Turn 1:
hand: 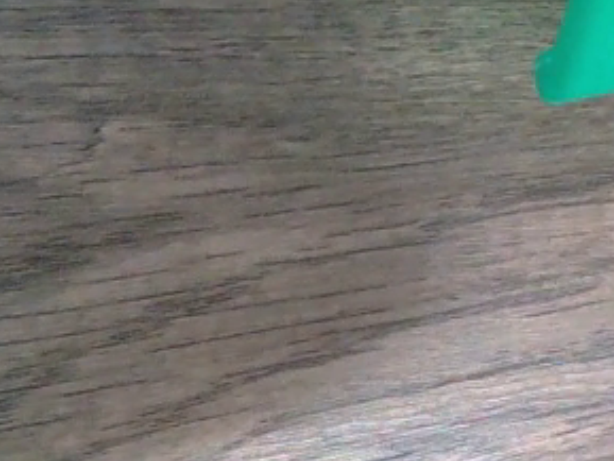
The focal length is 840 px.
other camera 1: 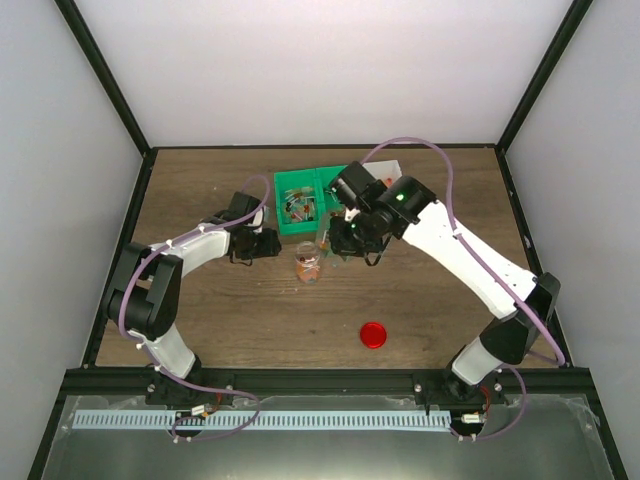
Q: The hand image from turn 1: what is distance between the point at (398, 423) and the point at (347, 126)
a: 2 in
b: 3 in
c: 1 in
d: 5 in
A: a
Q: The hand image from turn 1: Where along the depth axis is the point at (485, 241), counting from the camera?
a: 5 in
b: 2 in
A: a
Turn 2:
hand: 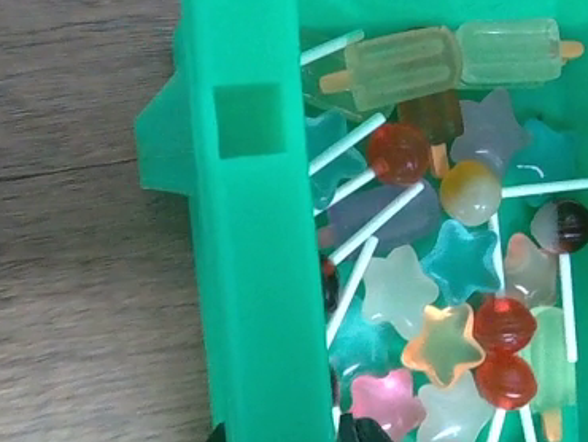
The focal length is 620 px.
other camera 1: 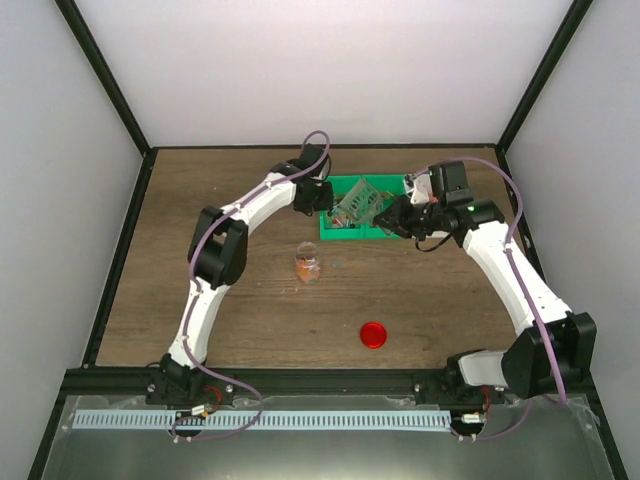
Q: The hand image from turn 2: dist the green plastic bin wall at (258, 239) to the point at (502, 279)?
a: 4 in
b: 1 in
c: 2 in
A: a
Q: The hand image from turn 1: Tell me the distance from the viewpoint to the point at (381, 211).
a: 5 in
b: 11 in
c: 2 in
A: a
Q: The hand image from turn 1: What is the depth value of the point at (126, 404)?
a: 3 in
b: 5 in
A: b
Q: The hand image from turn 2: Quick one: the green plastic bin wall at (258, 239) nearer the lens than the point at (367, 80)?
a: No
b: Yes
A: b
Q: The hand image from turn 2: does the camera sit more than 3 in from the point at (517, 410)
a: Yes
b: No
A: a
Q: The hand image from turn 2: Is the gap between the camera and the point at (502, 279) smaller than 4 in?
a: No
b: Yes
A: a
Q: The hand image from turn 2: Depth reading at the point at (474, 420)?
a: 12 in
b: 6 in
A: b
